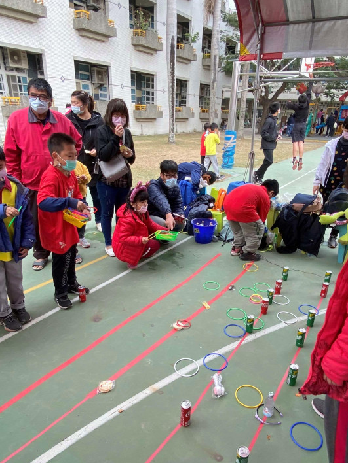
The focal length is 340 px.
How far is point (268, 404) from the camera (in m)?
2.441
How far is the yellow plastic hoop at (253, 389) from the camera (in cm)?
257.8
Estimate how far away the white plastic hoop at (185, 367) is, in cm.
291.8
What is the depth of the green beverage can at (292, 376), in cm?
270.3
